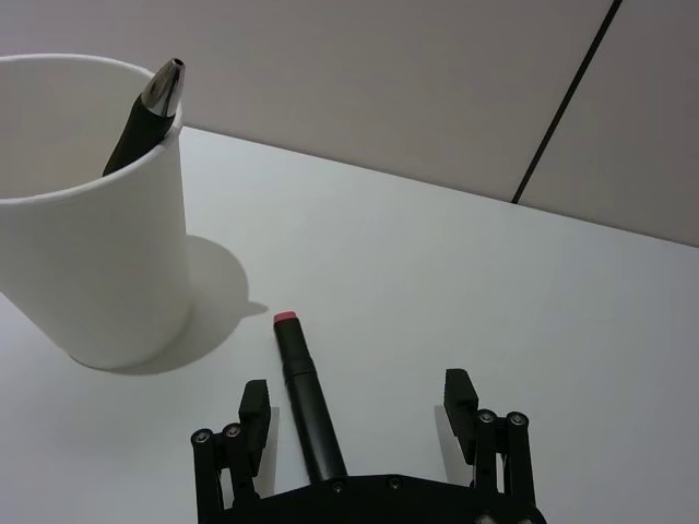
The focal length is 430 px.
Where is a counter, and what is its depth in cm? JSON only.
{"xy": [524, 318], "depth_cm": 25.4}
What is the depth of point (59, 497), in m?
0.169
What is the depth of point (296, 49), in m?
0.273
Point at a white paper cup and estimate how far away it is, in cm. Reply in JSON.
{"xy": [93, 218], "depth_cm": 12.7}
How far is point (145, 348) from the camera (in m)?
0.199
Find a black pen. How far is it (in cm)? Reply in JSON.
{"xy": [299, 399], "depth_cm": 19.2}
